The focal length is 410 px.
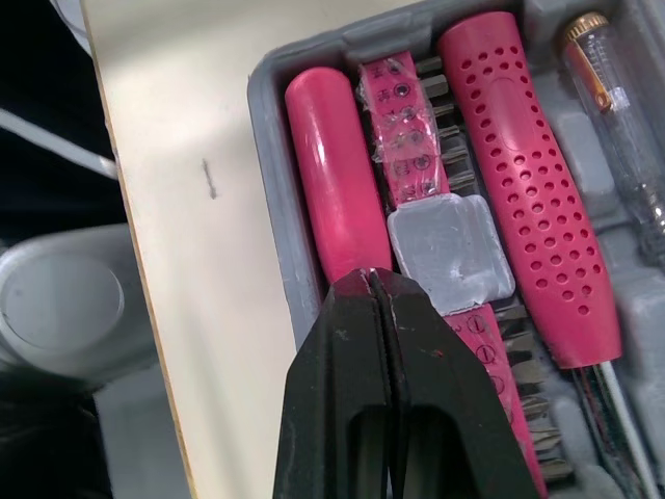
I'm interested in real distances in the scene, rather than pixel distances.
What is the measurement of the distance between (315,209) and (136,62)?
10.5 cm

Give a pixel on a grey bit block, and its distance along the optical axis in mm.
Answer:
[449,253], 108 mm

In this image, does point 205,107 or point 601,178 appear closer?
point 601,178

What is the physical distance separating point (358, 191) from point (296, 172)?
21 millimetres

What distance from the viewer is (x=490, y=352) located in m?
0.10

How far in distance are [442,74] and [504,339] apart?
0.08 m

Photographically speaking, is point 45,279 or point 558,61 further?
point 45,279

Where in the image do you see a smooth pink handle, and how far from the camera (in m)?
(330, 177), 0.114 m

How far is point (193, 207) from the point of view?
0.14 m

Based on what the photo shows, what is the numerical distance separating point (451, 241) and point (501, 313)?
0.076 ft

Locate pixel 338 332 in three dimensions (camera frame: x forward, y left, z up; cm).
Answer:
(6.7, -0.1, -1.4)

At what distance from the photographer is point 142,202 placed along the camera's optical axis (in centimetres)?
14.9

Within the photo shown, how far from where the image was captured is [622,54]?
0.372 ft

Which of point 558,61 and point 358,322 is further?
point 558,61

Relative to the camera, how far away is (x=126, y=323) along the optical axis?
0.23 meters

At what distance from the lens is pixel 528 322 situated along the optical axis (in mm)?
110

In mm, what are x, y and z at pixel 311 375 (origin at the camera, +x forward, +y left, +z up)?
(62, 3, -19)

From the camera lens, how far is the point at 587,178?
0.368 ft

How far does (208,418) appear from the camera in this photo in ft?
0.44
